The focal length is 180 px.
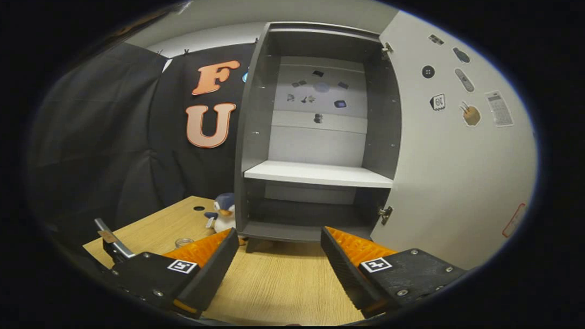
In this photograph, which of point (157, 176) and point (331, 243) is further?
point (157, 176)

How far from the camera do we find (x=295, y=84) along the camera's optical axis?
26.10 inches

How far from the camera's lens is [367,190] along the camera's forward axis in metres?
0.567

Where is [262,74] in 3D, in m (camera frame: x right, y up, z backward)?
(-0.080, 0.299, -0.430)

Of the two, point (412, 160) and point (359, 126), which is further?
point (359, 126)

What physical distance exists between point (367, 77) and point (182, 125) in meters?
1.093

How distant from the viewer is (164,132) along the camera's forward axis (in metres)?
0.924

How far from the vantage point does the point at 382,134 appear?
493mm

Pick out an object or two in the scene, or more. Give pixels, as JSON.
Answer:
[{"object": "dark cabinet", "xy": [317, 174]}]

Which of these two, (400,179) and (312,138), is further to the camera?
(312,138)

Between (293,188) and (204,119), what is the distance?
69.4cm

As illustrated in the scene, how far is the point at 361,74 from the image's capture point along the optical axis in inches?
25.07

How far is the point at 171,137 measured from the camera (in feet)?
3.046

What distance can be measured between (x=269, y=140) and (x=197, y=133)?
1.789 ft

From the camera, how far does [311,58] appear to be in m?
0.646

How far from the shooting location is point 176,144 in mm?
933

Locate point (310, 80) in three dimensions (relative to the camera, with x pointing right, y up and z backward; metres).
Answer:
(0.086, 0.410, -0.658)

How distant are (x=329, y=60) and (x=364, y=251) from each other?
825 millimetres
